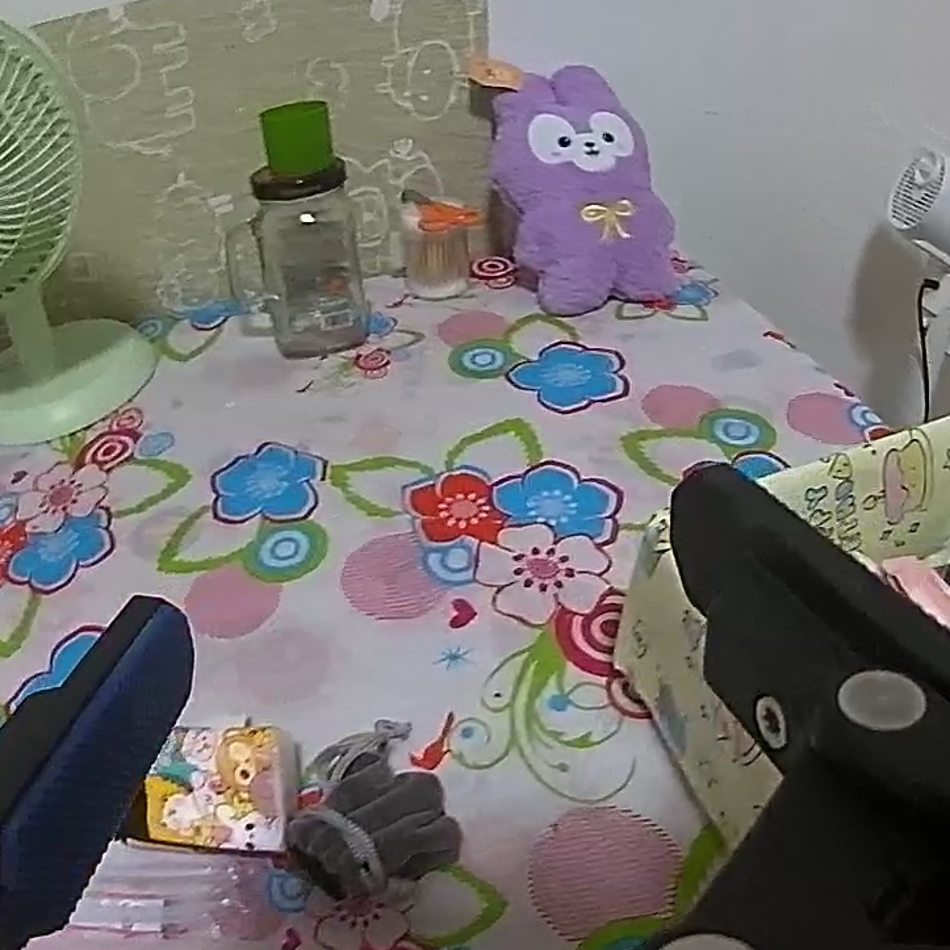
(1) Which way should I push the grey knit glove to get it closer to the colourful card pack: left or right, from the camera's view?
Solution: left
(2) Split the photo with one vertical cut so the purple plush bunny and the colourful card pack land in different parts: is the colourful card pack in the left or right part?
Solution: left
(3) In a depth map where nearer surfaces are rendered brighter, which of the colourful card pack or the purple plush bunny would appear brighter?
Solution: the colourful card pack
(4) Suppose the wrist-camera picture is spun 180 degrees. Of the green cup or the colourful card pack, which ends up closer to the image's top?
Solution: the colourful card pack
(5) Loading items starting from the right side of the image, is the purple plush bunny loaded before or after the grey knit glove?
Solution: before
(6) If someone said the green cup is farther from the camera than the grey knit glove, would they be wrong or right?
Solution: right
